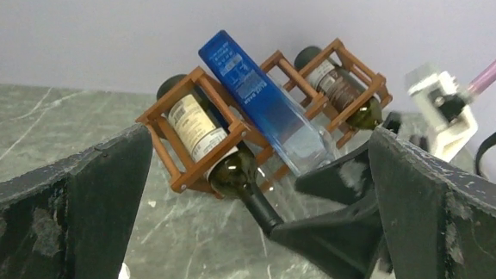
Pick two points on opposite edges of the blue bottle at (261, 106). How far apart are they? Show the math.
Physical size ≈ 6.3 cm
Opposite edges: (249, 116), (283, 89)
Apparent size = sqrt((283 - 249)^2 + (116 - 89)^2) = 43 px
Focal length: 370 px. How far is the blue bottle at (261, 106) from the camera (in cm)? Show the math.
Depth = focal length * physical size / apparent size = 370 * 6.3 / 43 = 54.2 cm
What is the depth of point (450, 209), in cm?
8.2
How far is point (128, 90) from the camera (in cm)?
80.1
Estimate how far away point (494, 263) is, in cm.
6.6
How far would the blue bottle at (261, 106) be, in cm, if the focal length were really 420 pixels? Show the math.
Depth = focal length * physical size / apparent size = 420 * 6.3 / 43 = 61.5 cm
